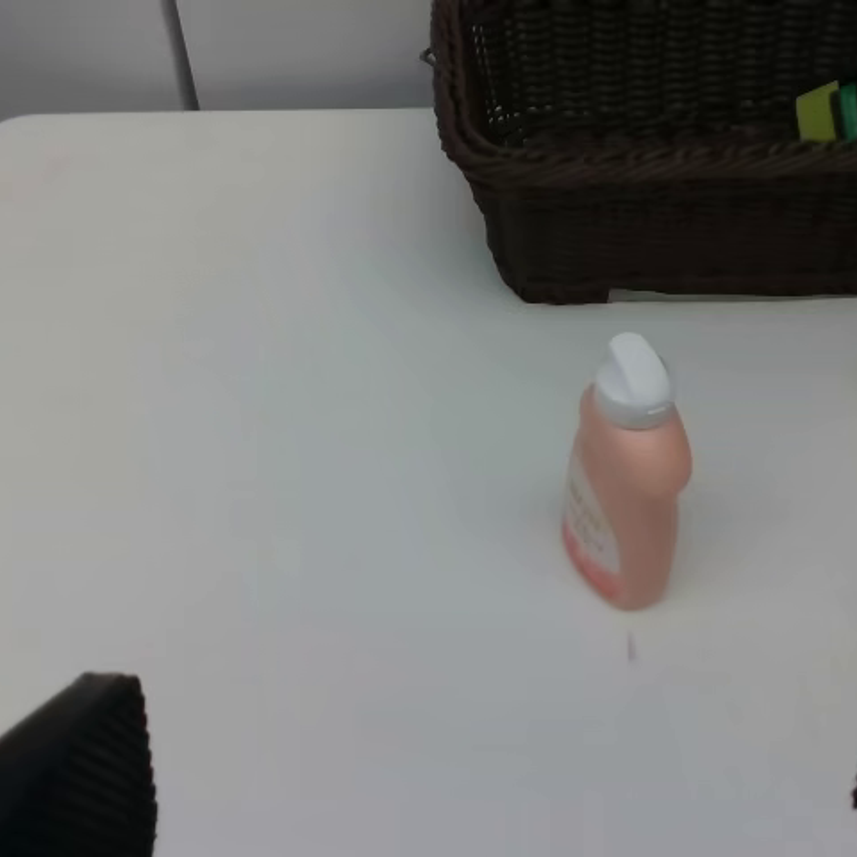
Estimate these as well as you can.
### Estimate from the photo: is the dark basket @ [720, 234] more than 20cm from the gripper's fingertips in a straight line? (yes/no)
yes

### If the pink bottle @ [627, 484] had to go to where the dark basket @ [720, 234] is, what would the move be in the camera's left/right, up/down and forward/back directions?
right: 6.1cm, up: 11.0cm, forward: 13.5cm

